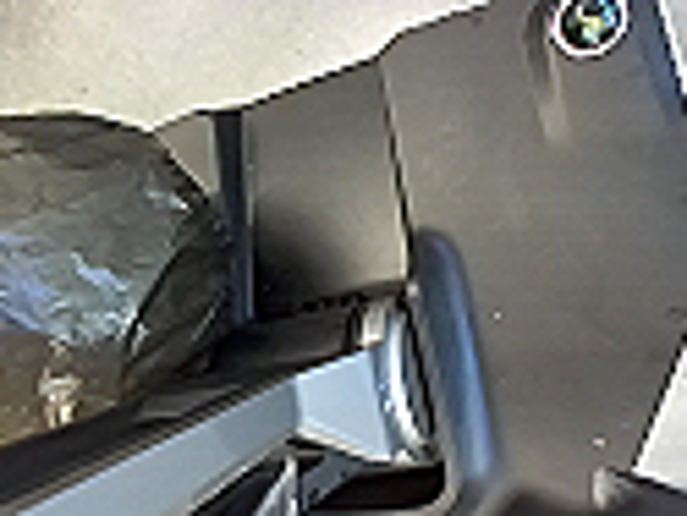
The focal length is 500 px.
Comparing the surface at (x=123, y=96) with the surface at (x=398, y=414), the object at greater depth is the surface at (x=123, y=96).
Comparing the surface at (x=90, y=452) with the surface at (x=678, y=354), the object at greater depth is the surface at (x=678, y=354).
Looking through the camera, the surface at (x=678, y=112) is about 13.4 in away.
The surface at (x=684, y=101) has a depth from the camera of 13.4 in.
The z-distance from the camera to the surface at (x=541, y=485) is 14.0 in.
